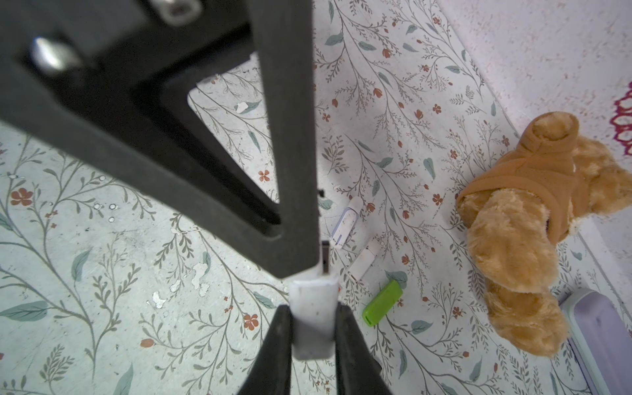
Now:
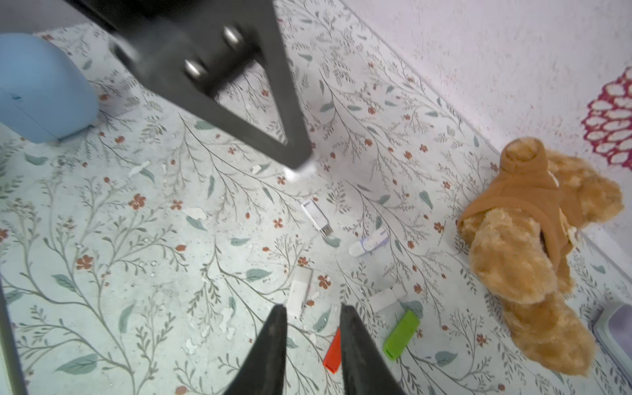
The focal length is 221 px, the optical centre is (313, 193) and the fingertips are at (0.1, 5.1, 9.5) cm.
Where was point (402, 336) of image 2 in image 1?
[383, 304]
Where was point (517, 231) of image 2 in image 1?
[527, 218]
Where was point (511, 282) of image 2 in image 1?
[511, 271]
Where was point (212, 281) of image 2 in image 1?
[184, 233]
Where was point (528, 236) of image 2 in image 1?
[538, 225]
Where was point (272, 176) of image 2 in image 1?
[260, 119]
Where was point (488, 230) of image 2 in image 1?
[496, 212]
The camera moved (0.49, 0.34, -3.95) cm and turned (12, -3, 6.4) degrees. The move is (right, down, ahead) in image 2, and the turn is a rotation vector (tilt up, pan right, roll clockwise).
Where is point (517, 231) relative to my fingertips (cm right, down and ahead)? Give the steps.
In image 1: (527, 218)
Lens distortion: small
Corrected for the turn = (527, 218) rotated by (-12, 3, -6.4) degrees = (564, 242)
Disparity in x = 564 − 517 = 47 px
Pixels from centre = 564 − 313 = 251 px
Depth = (focal length × move right − pixels from centre × move ahead) / disparity = (221 × 0.49 − 251 × (-3.95)) / 47 = (108.29 − (-991.45)) / 47 = 1099.74 / 47 = 23.4 cm
Right of the camera ≈ 21.7 cm
Down from the camera ≈ 3.8 cm
Offset = (right, down, depth) − fingertips = (21.7, 3.8, 23.4) − (0.1, 5.1, 9.5) = (21.6, -1.3, 13.9) cm
Is that point where the fingertips would close? no
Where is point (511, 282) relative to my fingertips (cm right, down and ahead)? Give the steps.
In image 1: (511, 271)
Lens distortion: small
Corrected for the turn = (511, 271) rotated by (-12, 3, -6.4) degrees = (565, 306)
Disparity in x = 565 − 511 = 54 px
Pixels from centre = 565 − 313 = 252 px
Depth = (focal length × move right − pixels from centre × move ahead) / disparity = (221 × 0.49 − 252 × (-3.95)) / 54 = (108.29 − (-995.4)) / 54 = 1103.69 / 54 = 20.4 cm
Right of the camera ≈ 18.3 cm
Down from the camera ≈ 7.7 cm
Offset = (right, down, depth) − fingertips = (18.3, 7.7, 20.4) − (0.1, 5.1, 9.5) = (18.2, 2.6, 10.9) cm
Is that point where the fingertips would close? no
